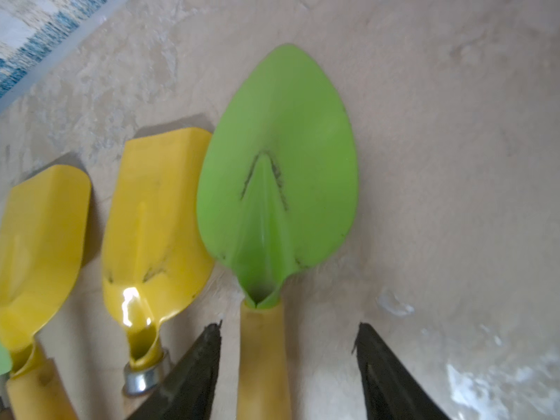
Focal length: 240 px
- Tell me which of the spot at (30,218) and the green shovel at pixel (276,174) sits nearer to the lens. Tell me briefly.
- The green shovel at pixel (276,174), it seems.
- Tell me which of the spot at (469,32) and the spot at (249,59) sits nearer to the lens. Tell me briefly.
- The spot at (469,32), it seems.
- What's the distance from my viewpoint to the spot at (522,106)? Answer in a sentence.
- The depth is 89 millimeters.
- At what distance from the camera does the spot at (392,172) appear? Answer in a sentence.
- The camera is 102 millimeters from the spot at (392,172).
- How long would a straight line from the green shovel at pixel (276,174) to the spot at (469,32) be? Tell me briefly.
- Looks like 98 millimeters.
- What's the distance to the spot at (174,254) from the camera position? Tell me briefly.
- About 103 millimeters.
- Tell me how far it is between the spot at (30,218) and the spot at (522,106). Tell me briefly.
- About 244 millimeters.
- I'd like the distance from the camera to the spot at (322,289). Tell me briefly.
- Maybe 109 millimeters.
